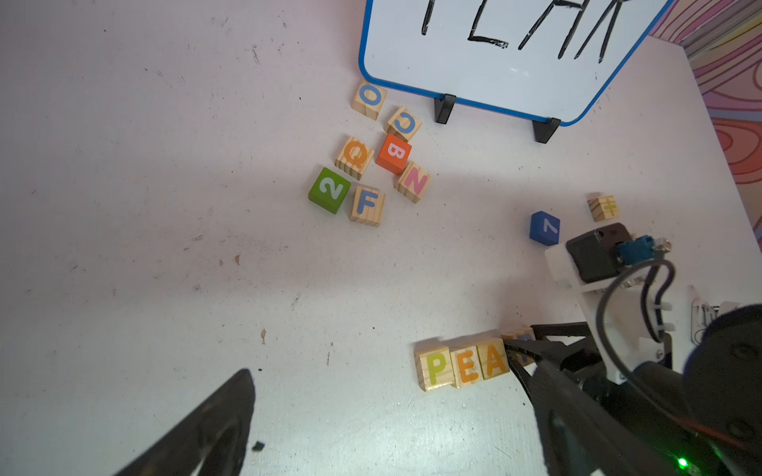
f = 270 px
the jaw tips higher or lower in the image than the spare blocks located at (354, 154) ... lower
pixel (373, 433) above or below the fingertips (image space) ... below
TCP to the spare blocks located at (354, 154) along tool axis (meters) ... 0.209
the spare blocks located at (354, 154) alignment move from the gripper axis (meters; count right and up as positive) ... [-0.028, 0.034]
